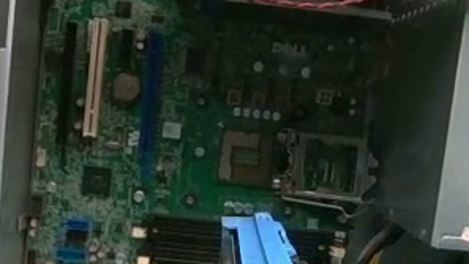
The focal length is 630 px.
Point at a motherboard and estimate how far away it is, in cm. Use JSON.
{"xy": [193, 106], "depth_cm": 46.8}
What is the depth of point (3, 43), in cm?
31.1
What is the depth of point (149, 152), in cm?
46.8
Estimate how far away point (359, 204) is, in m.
0.459
